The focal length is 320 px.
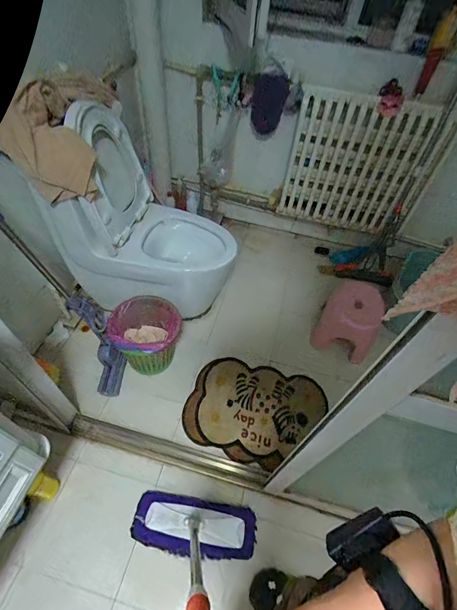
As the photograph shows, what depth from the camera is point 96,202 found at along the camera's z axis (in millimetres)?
1079

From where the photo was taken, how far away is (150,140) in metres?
1.72

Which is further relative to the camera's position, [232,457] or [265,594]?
[232,457]

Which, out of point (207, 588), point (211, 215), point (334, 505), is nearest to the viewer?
point (207, 588)

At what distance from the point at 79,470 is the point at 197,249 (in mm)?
1010

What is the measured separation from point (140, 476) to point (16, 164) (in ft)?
3.60

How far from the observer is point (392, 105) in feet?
4.10

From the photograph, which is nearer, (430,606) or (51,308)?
(430,606)

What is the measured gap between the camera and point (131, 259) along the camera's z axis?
4.238 feet

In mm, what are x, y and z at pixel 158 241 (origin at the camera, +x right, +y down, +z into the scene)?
(-324, -295, 1471)

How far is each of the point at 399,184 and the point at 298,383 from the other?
1151mm

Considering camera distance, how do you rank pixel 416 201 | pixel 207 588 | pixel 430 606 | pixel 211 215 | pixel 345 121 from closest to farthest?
pixel 430 606
pixel 207 588
pixel 345 121
pixel 416 201
pixel 211 215

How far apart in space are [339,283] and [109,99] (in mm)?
1392

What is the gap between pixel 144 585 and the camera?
36.91 inches

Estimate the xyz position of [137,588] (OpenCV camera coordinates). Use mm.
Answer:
(-267, 836, 933)

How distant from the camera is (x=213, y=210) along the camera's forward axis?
2044 millimetres

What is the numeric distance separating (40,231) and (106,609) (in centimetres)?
125.0

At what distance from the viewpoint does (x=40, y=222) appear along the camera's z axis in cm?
116.4

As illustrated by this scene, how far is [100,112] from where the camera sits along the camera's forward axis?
104.2 centimetres

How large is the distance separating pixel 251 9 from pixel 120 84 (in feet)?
2.50

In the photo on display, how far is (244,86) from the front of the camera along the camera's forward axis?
1.44 meters

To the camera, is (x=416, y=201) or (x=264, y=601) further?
(x=416, y=201)

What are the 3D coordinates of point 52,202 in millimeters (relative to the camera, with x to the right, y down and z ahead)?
(-588, -343, 1055)
